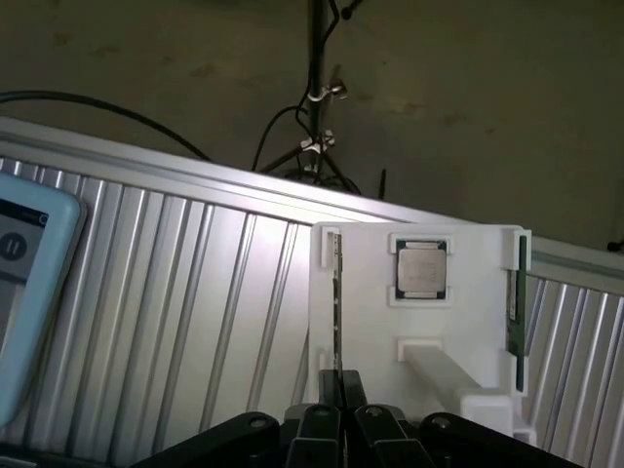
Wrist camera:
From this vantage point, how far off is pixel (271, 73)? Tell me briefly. Depth: 1.213 meters.
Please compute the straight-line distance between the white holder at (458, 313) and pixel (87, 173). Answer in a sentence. It comes to 0.368 meters.
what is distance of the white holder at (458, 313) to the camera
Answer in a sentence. It's about 0.351 meters away.
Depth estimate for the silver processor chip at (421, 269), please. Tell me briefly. 0.339 meters from the camera.
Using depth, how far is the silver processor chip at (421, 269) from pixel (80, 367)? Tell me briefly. ~0.326 meters
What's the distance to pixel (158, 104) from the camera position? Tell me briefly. 1.198 meters from the camera.
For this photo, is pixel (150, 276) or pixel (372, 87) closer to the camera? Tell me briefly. Pixel (150, 276), by the look of it.
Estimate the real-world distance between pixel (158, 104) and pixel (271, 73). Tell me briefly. Roughly 0.369 meters.
